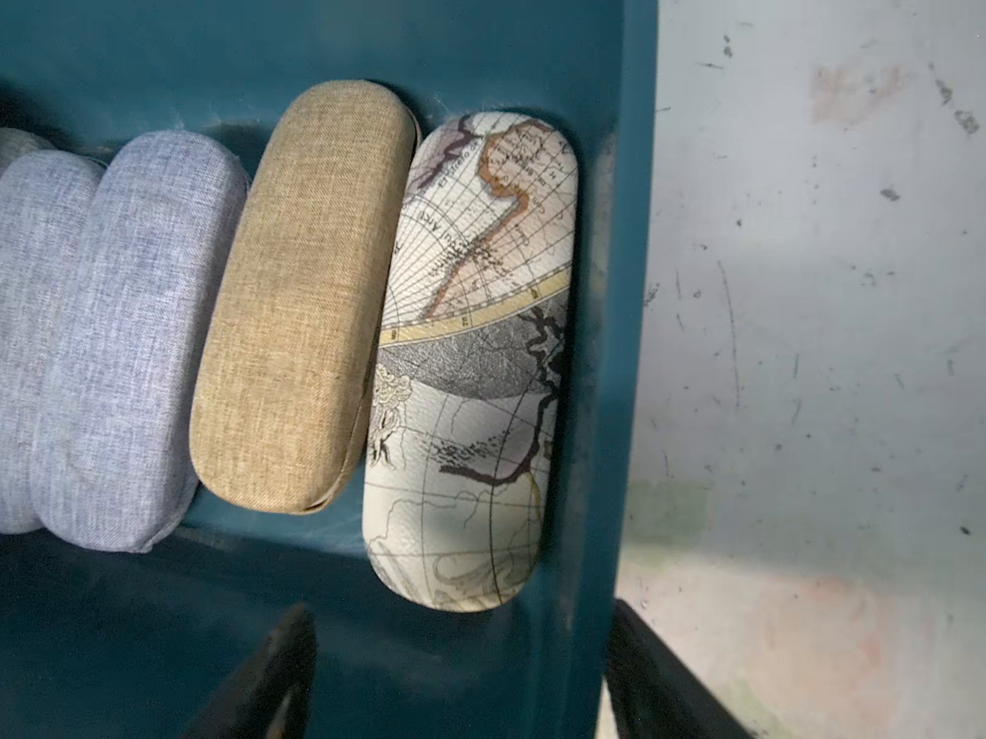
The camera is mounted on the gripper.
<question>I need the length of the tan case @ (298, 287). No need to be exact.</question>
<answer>15 centimetres.</answer>
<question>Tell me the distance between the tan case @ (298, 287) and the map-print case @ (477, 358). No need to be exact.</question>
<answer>7 centimetres.</answer>
